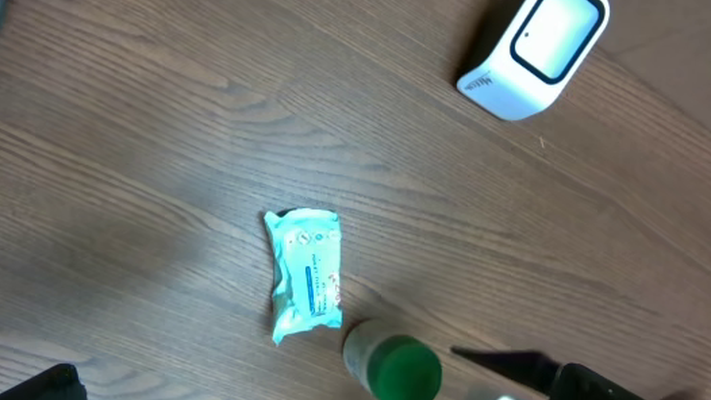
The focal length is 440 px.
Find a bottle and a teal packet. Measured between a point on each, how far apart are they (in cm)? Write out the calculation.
Bottle: pixel (395, 366), depth ≈ 38.5 cm
Teal packet: pixel (304, 233), depth ≈ 42.2 cm
Difference across the image ≈ 14.2 cm
Depth difference = 42.2 − 38.5 = 3.7 cm
Total distance = √(difference across the image² + depth difference²) = √(14.2² + 3.7²) = 14.7 cm
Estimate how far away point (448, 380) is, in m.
0.50
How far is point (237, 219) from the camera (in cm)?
42.5
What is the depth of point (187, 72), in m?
0.41
